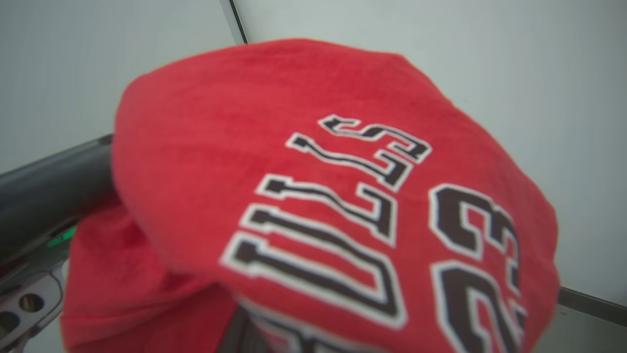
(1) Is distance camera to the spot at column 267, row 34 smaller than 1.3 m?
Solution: Yes
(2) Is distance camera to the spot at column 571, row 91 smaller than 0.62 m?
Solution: Yes
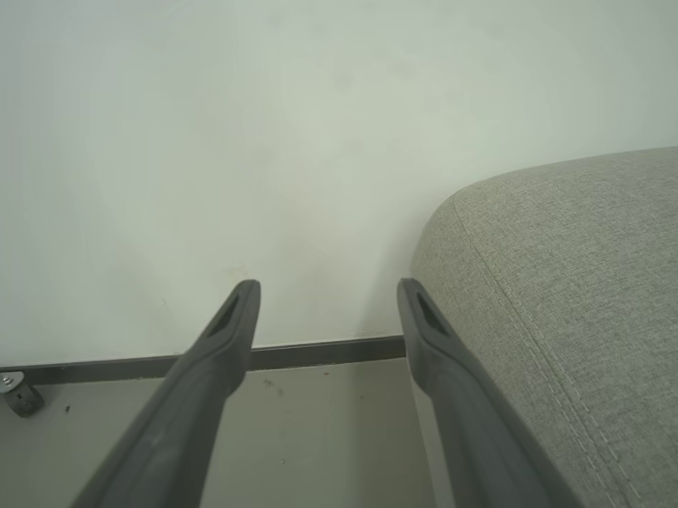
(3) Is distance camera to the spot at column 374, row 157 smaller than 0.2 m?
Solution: No
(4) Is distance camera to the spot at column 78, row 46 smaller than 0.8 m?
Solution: Yes
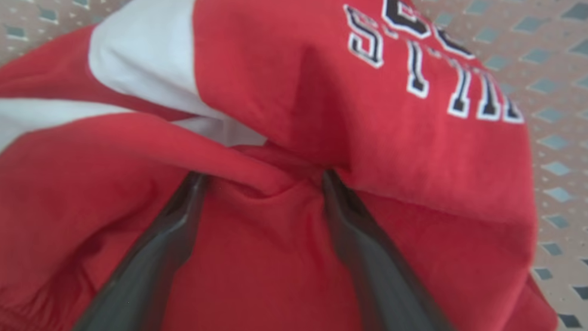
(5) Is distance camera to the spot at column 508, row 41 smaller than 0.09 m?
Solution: No
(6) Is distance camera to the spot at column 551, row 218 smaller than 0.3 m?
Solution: Yes
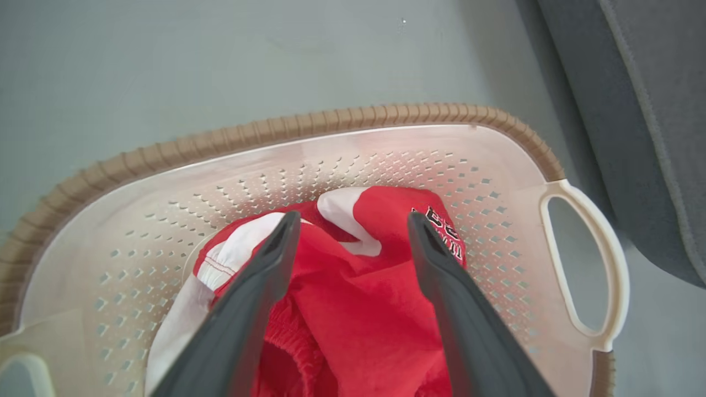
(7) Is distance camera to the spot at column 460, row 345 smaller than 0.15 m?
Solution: Yes
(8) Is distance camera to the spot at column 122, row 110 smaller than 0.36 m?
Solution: Yes
